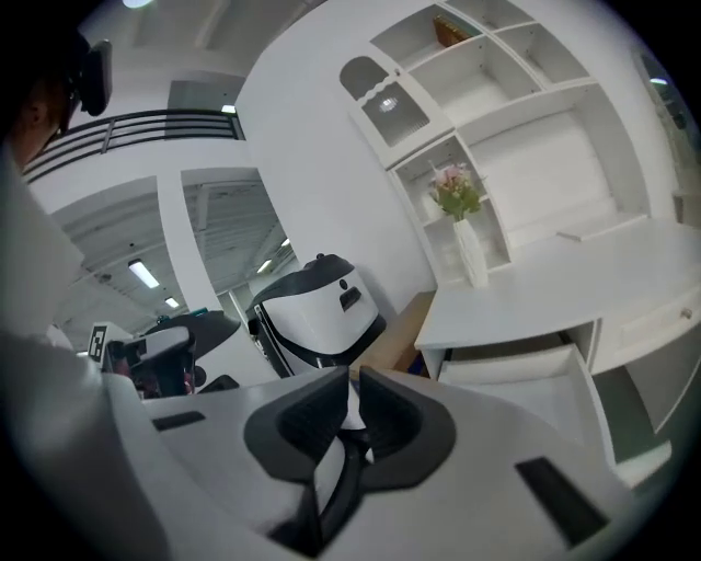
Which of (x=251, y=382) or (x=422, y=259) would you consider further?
(x=422, y=259)

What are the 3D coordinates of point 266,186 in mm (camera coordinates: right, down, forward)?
(-871, -970, 1431)

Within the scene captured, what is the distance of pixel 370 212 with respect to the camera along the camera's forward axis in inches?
36.57

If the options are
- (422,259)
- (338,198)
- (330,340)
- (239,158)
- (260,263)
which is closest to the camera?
(330,340)

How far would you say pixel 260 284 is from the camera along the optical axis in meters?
6.165

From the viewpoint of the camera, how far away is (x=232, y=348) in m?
0.418

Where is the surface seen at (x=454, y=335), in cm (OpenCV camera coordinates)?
(22.0, 11.6, 32.0)

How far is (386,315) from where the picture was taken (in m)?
1.134

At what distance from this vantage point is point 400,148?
0.505 m

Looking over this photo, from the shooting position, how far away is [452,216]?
44.0 centimetres

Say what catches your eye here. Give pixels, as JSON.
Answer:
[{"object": "open drawer", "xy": [532, 378]}]

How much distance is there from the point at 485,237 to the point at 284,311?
94.0 cm

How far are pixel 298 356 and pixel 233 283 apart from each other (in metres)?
6.227

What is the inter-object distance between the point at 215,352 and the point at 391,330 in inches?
24.11

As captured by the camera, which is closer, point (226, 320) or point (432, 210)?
point (226, 320)

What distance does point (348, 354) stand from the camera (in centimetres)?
68.3

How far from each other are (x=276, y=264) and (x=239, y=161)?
15.342ft

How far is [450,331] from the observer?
1.115ft
